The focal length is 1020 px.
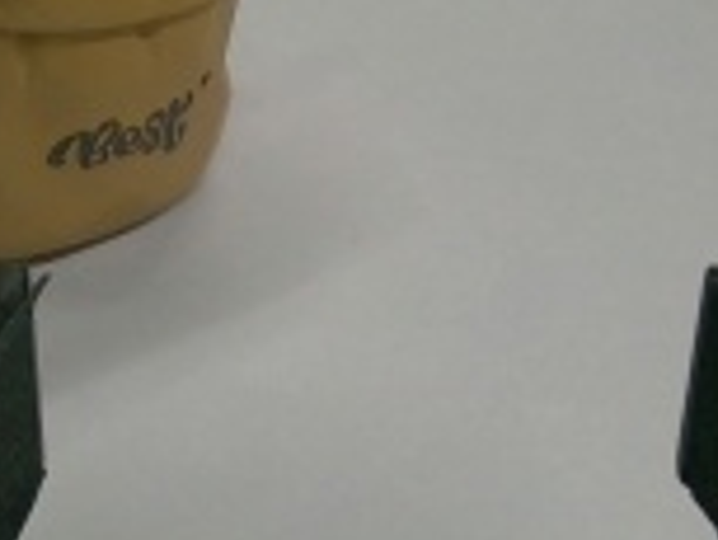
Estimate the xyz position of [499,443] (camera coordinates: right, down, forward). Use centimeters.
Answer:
(2.9, 3.7, 22.0)

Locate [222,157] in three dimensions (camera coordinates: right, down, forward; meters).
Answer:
(-0.035, -0.029, 0.259)

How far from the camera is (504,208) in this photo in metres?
0.274

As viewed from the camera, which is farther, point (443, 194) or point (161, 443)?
point (443, 194)

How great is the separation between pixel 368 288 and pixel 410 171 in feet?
0.154

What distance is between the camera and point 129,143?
0.206 meters

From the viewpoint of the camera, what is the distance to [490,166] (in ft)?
0.933

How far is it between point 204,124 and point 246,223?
0.029 meters

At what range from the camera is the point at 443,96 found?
30.2cm

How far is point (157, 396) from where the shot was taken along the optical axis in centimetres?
20.4

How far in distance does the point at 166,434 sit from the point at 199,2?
8.5cm

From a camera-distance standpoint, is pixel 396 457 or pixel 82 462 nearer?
pixel 82 462

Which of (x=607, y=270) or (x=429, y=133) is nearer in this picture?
(x=607, y=270)

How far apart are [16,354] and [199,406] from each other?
0.385 ft

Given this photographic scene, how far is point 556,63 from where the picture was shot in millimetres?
329

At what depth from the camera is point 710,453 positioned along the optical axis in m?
0.099

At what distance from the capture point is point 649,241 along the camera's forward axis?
0.916 feet

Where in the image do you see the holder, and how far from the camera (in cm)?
(44, 77), 18.5 cm
